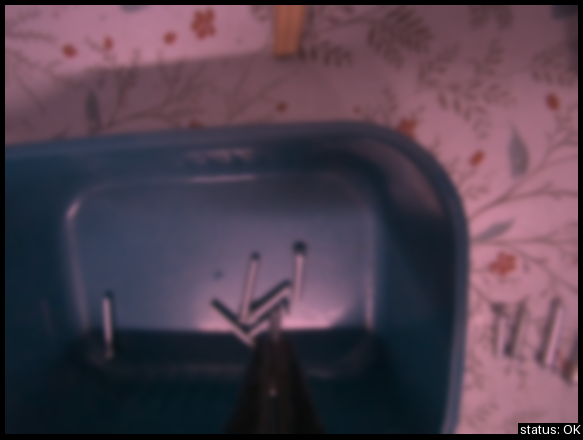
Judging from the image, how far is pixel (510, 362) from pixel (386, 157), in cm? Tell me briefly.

Somewhere around 17.7 centimeters.

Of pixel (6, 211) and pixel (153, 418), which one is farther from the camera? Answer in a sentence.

Pixel (153, 418) sits farther back.

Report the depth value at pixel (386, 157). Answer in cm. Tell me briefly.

Roughly 11.0 centimeters.

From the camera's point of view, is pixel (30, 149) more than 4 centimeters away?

Yes.

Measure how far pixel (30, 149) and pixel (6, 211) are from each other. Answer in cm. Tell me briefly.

roughly 6.5 centimeters

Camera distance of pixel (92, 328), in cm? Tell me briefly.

About 17.4 centimeters from the camera.

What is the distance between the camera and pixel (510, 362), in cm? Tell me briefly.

About 18.0 centimeters from the camera.

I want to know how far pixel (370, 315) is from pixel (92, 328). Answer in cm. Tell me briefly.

Estimated: 20.5 centimeters.

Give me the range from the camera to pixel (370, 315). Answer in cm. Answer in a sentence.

I'd say 17.3 centimeters.

